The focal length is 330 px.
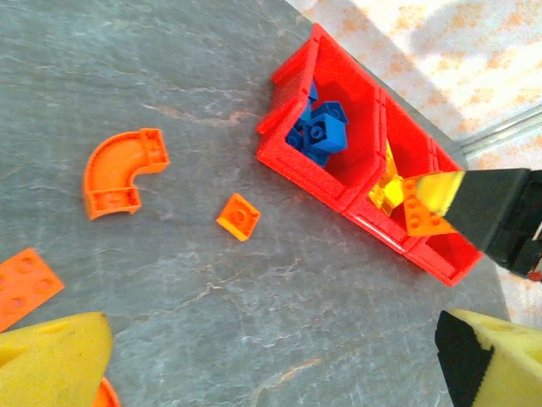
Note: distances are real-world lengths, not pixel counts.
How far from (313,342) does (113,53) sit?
0.324 metres

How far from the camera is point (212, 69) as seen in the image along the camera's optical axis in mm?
363

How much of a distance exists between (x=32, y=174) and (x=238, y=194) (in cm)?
15.7

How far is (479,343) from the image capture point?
0.074 meters

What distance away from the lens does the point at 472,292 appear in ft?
1.917

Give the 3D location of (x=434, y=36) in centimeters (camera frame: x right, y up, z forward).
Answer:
(30.6, 30.6, 60.3)

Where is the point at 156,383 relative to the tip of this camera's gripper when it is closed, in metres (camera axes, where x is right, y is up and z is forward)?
(-0.076, -0.087, 0.131)

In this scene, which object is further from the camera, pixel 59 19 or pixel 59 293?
pixel 59 19

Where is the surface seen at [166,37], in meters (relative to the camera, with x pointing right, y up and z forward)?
(-0.102, 0.169, 0.336)

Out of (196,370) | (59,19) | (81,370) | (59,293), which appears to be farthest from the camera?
(59,19)

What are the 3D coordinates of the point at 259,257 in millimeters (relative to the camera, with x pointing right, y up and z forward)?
(-7, -50, 316)

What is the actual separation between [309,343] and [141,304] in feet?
0.547

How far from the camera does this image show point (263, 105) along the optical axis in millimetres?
396

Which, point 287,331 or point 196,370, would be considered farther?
point 287,331

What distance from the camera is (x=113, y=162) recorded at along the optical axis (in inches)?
9.71

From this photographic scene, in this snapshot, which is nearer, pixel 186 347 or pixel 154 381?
pixel 154 381

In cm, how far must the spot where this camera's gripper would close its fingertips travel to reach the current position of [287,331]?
23.0

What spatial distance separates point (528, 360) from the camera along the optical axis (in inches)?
2.46

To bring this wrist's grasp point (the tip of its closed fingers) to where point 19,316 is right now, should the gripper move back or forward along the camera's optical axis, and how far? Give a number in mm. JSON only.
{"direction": "forward", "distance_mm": 92}

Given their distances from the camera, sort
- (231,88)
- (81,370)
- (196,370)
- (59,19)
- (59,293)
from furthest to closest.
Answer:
(231,88) → (59,19) → (196,370) → (59,293) → (81,370)

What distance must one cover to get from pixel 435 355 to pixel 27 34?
56.3cm

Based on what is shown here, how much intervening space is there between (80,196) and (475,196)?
27.5cm

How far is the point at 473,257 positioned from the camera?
0.468 metres

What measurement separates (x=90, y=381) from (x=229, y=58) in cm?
37.0

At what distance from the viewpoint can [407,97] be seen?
73.3cm

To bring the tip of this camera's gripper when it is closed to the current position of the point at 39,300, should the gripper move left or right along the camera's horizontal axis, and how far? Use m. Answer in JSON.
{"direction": "left", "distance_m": 0.134}

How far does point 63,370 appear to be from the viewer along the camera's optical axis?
7.6cm
